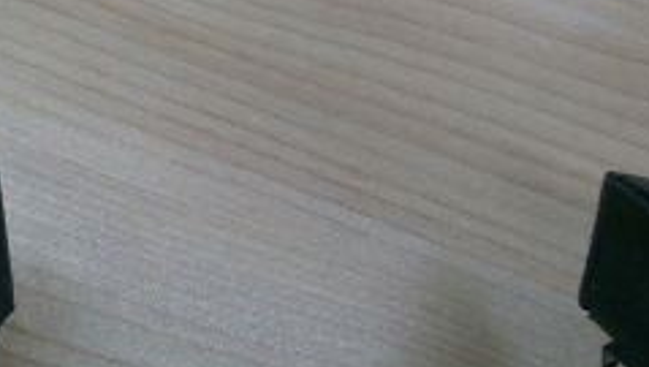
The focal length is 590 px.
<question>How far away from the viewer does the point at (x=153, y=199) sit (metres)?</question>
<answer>0.110</answer>
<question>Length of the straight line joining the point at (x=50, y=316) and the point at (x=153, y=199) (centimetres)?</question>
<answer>2.8</answer>
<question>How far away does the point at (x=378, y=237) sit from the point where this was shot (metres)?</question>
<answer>0.118</answer>
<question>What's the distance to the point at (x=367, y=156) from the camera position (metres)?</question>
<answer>0.125</answer>
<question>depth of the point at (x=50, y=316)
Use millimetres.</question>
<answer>97</answer>
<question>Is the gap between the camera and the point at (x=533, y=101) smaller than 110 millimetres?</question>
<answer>no</answer>
